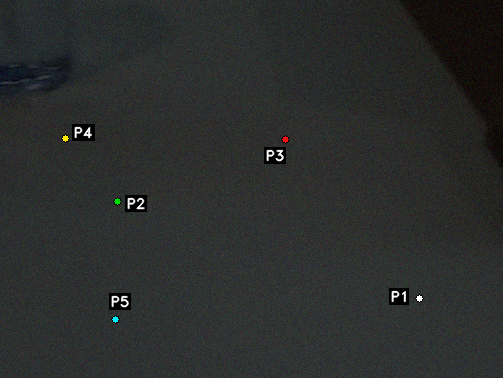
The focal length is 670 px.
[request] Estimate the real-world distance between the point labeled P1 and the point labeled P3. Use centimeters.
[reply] ~12.6 cm
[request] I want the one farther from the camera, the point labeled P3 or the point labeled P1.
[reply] The point labeled P3
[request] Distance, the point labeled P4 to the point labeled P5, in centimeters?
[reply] ~12.6 cm
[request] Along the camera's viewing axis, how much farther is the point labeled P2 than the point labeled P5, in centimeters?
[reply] ~5.3 cm
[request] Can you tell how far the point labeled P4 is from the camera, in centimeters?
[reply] ~35.8 cm
